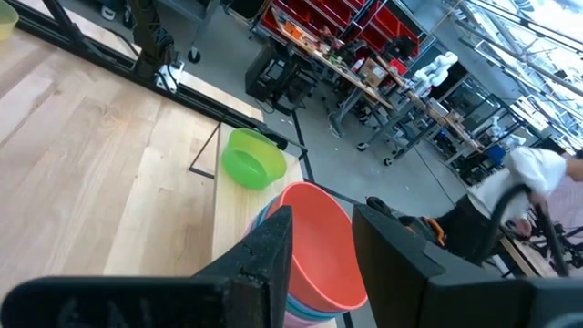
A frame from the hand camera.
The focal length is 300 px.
* **sensor-to-point 199,64 distance:** 284 cm.
* **distant one of point 512,88, point 322,32:** Point 512,88.
* **Distance (point 57,19, point 512,88):** 620 cm.
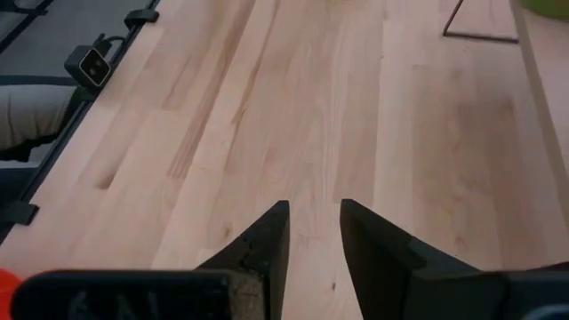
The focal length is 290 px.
* **sensor-to-point 522,81 distance:** 42 cm.
* **distant one of point 204,27, point 522,292:** Point 204,27.
* **Distance (point 301,302, point 429,207):** 18 cm.
